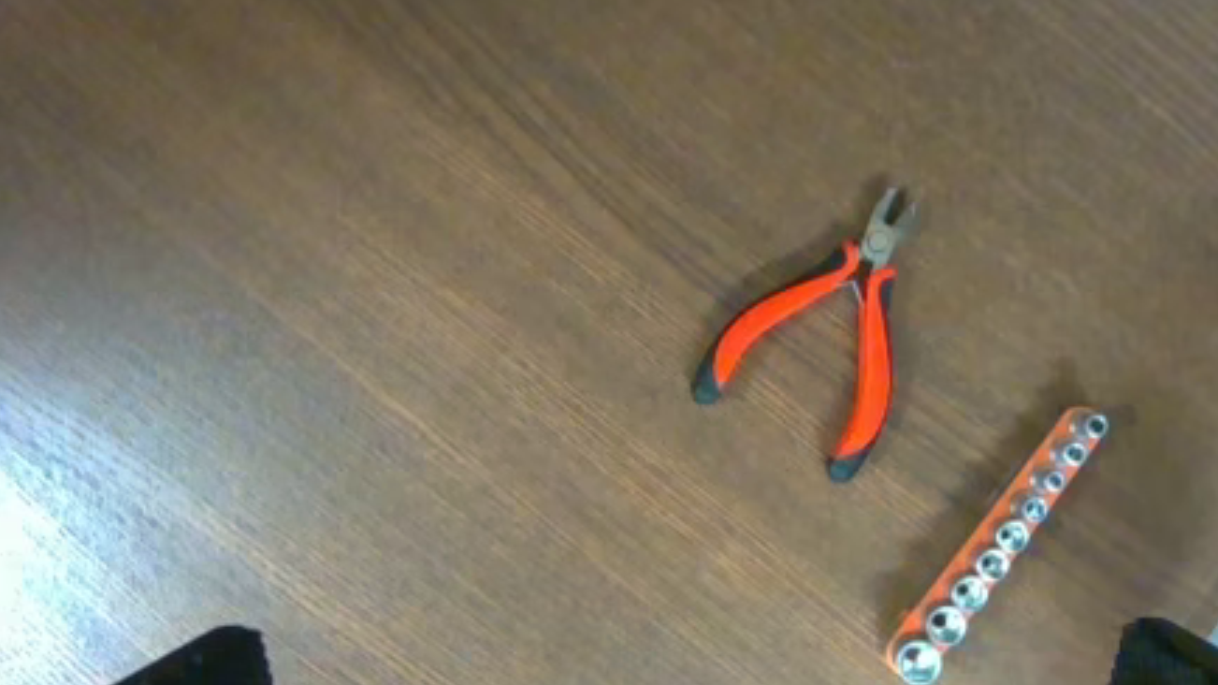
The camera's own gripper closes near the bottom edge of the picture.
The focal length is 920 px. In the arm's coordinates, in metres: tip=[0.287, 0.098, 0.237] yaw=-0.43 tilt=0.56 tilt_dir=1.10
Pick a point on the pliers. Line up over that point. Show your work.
Pliers: pixel (854, 265)
Where the gripper would land: (678, 508)
Offset right in the image ≈ 0.066 m
Offset up in the image ≈ 0.092 m
Image right, in the arm's axes = (cos(yaw), sin(yaw)) = (cos(-0.43), sin(-0.43)) = (0.909, -0.417)
Image up, in the arm's axes = (-sin(yaw), cos(yaw)) = (0.417, 0.909)
Move = offset right × image right + offset up × image up = 0.066 × (0.909, -0.417) + 0.092 × (0.417, 0.909) = (0.098, 0.056) m
New position = tip + move = (0.287, 0.098) + (0.098, 0.056) = (0.385, 0.154) m
Length of the move = √(0.098² + 0.056²) = 0.113 m
Lined up already (within 0.02 m)? 0.113 ≥ 0.02, so no
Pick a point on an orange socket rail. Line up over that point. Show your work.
Orange socket rail: pixel (935, 624)
Where the gripper would land: (678, 508)
Offset right in the image ≈ 0.093 m
Offset up in the image ≈ -0.041 m
Image right, in the arm's axes = (cos(yaw), sin(yaw)) = (cos(-0.43), sin(-0.43)) = (0.909, -0.417)
Image up, in the arm's axes = (-sin(yaw), cos(yaw)) = (0.417, 0.909)
Move = offset right × image right + offset up × image up = 0.093 × (0.909, -0.417) + (-0.041) × (0.417, 0.909) = (0.067, -0.076) m
New position = tip + move = (0.287, 0.098) + (0.067, -0.076) = (0.354, 0.022) m
Length of the move = √(0.067² + (-0.076)²) = 0.101 m
Lined up already (within 0.02 m)? 0.101 ≥ 0.02, so no
